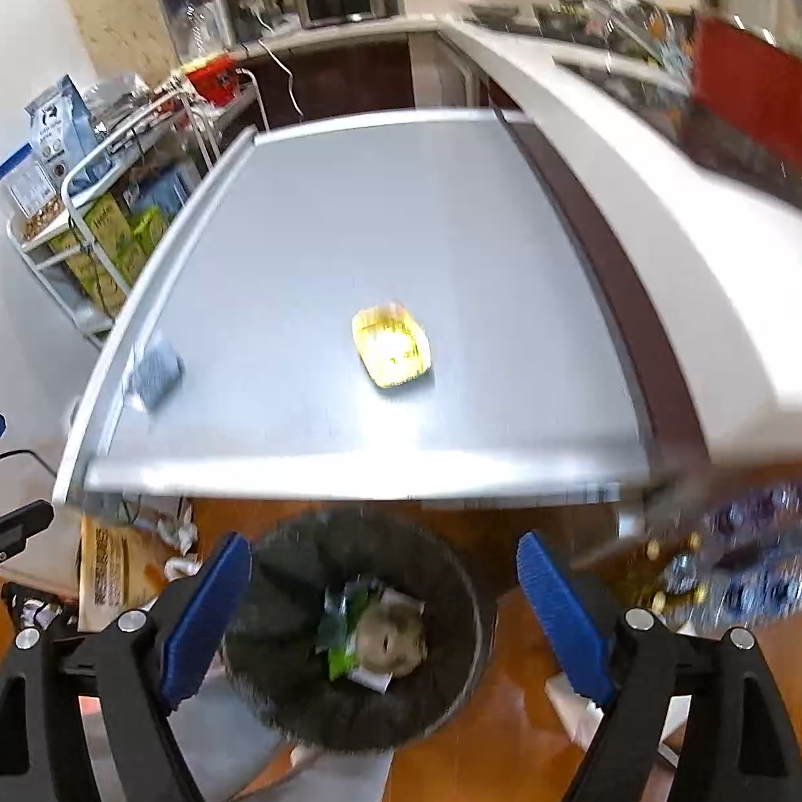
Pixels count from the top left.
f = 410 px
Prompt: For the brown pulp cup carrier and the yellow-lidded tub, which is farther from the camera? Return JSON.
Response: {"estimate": "brown pulp cup carrier"}

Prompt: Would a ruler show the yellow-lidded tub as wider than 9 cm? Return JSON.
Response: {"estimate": false}

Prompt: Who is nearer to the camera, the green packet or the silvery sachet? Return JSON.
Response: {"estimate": "silvery sachet"}

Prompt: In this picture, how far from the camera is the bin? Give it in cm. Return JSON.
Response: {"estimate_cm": 45.4}

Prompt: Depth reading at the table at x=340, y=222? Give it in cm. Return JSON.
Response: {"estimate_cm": 32.1}

